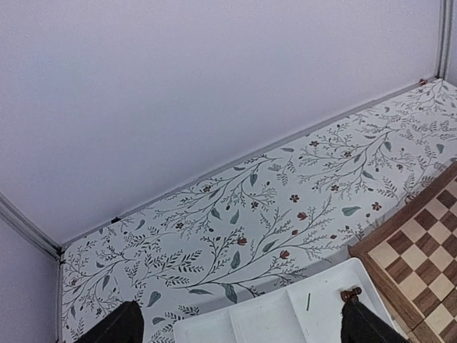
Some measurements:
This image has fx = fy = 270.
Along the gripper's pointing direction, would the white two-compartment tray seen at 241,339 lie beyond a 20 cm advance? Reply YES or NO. NO.
